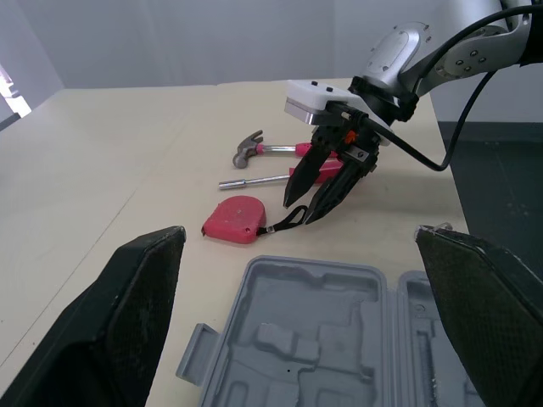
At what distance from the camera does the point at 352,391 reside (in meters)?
0.220

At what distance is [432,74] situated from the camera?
27.8 cm

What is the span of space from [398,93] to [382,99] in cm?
1.4

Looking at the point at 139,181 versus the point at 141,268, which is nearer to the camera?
the point at 141,268

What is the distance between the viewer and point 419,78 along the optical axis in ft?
0.916

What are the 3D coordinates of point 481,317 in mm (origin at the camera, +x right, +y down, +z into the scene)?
(44, 24, 71)

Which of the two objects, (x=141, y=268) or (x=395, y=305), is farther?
(x=395, y=305)

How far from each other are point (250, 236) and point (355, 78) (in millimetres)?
181

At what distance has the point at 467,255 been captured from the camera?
7.5cm

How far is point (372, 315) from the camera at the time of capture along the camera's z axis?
25.4cm

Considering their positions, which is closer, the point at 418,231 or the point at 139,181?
the point at 418,231

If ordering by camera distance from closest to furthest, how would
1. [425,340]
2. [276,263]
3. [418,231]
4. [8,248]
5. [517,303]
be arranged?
1. [517,303]
2. [418,231]
3. [425,340]
4. [276,263]
5. [8,248]

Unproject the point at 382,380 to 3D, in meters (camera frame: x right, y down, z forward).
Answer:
(0.070, 0.116, 0.217)

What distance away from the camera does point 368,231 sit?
32.9 cm

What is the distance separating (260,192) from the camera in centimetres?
40.4

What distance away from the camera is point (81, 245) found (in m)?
0.382

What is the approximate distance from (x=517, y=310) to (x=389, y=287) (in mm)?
231

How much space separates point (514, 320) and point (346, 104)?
218mm

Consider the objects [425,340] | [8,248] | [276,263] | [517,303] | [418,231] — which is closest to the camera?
[517,303]

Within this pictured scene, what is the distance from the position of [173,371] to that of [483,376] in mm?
238

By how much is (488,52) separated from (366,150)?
116 millimetres

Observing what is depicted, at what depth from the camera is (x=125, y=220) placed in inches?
15.79

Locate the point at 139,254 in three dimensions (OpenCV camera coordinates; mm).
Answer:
(-30, 11, 73)
